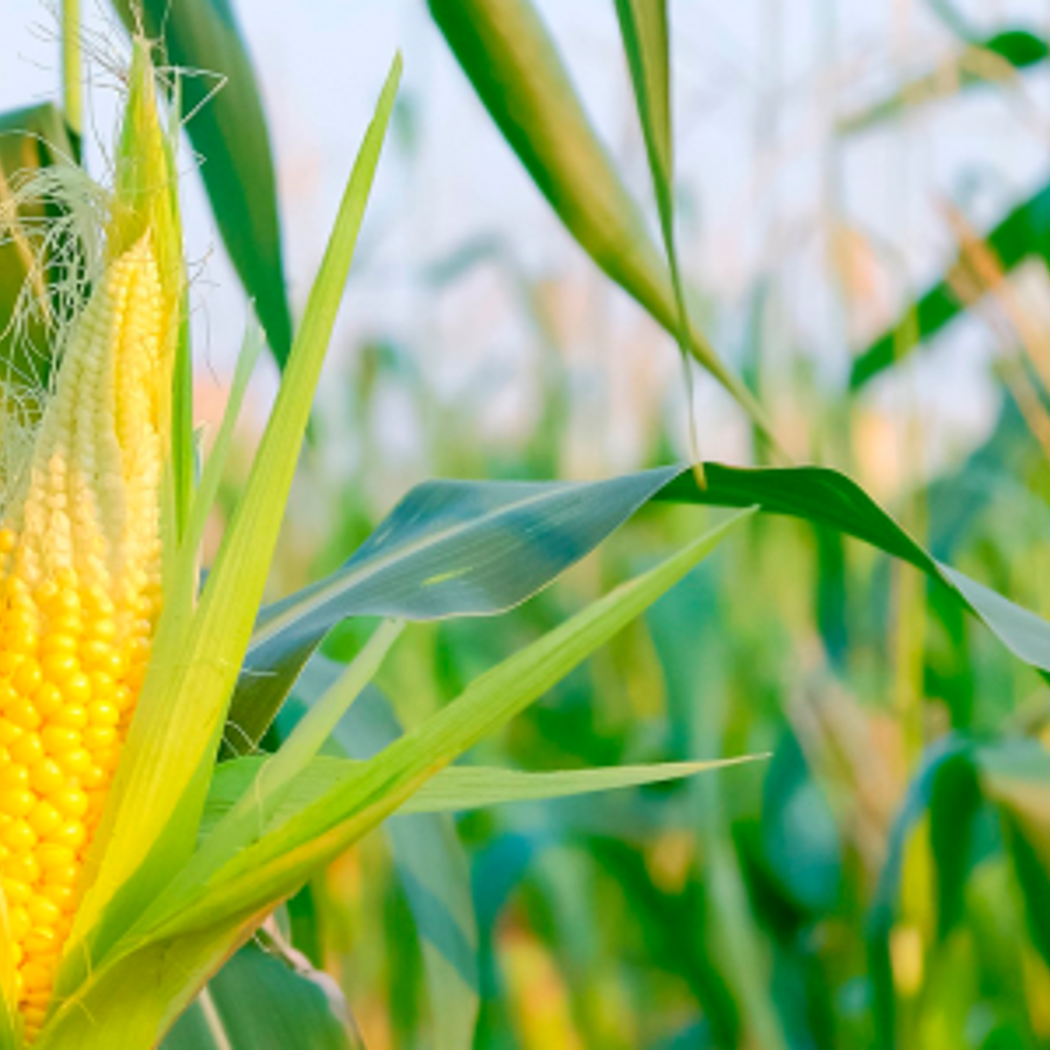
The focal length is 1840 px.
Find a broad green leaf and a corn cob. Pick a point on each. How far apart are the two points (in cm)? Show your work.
Broad green leaf: at (218, 624), depth: about 39.7 cm
Corn cob: at (64, 621), depth: about 40.2 cm
Gap across the image: about 3.4 cm
Depth gap = 40.2 - 39.7 = 0.5 cm
Straight-line distance = sqrt(gap across the image^2 + depth gap^2) = sqrt(3.4^2 + 0.5^2) = 3.4 cm
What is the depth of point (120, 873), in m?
0.390
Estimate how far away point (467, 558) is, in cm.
53.6
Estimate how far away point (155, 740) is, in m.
0.392
